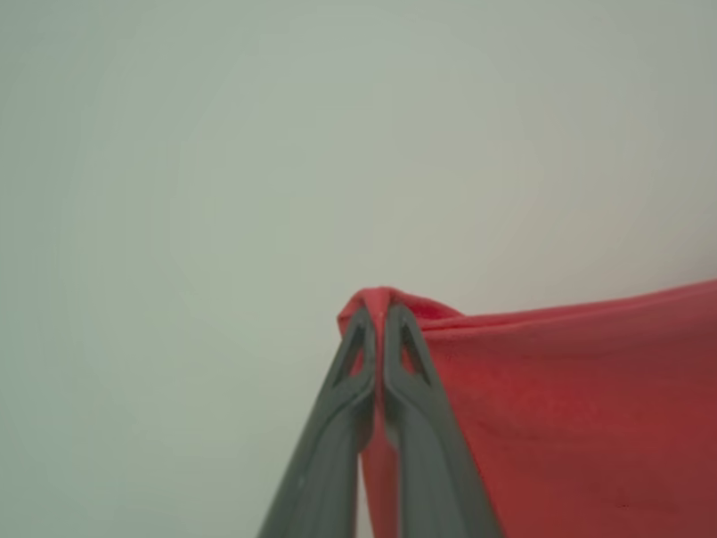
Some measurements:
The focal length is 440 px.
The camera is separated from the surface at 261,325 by 261 mm.
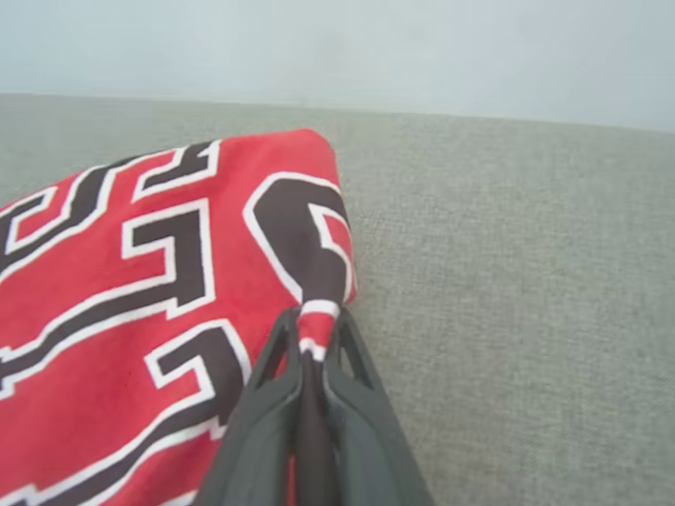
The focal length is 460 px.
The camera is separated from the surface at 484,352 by 143 mm.
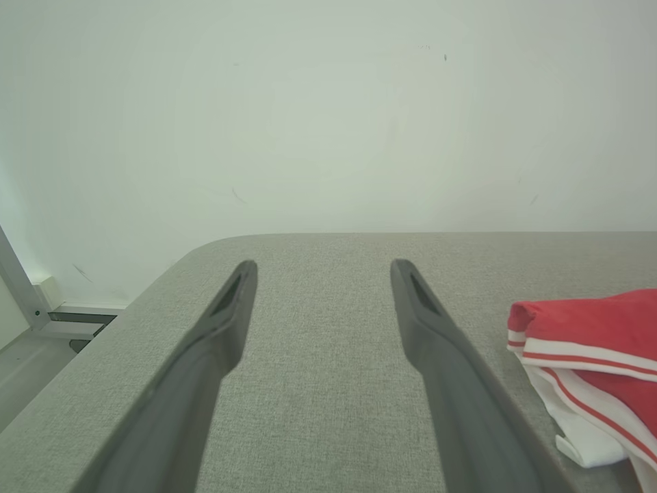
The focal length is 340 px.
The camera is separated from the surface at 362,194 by 678 mm.
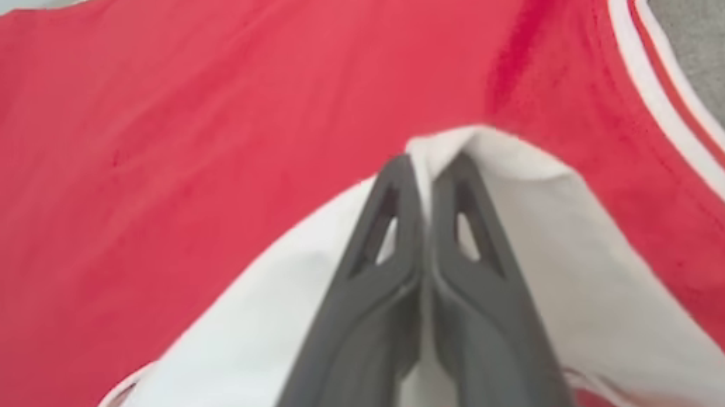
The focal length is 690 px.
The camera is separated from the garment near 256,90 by 295 mm.
